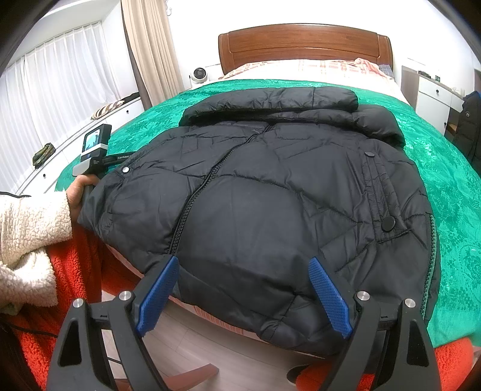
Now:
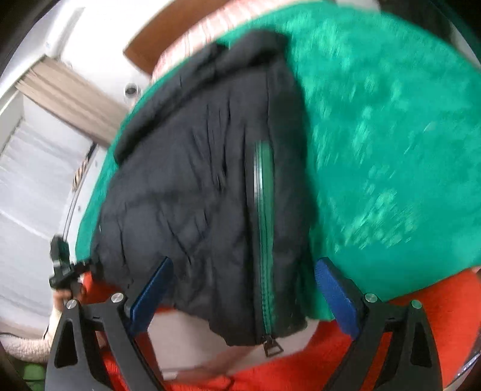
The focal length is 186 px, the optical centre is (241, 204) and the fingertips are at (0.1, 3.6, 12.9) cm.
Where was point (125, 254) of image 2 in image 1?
[178, 227]
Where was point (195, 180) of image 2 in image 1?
[351, 204]
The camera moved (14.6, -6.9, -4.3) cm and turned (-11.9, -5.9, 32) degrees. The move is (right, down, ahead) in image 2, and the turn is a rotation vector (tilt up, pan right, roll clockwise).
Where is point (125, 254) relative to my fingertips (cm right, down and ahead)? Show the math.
Same point in image 1: (178, 227)
Lens distortion: too large to triangulate
Depth by eye ~ 22.4 cm
Right of the camera ~ -16.9 cm
Down from the camera ~ 7.4 cm
Offset = (right, down, depth) - fingertips = (-16.9, 7.4, 22.4) - (0.1, 3.6, 12.9) = (-17.0, 3.8, 9.5) cm
Would the fingertips close on that exact spot? no
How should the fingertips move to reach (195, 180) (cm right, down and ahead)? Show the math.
Same point in image 1: (351, 204)
Lens distortion: too large to triangulate
Depth by eye ~ 18.4 cm
Right of the camera ~ -4.7 cm
Down from the camera ~ -2.4 cm
Offset = (right, down, depth) - fingertips = (-4.7, -2.4, 18.4) - (0.1, 3.6, 12.9) = (-4.8, -6.0, 5.5) cm
Would the fingertips close on that exact spot? no
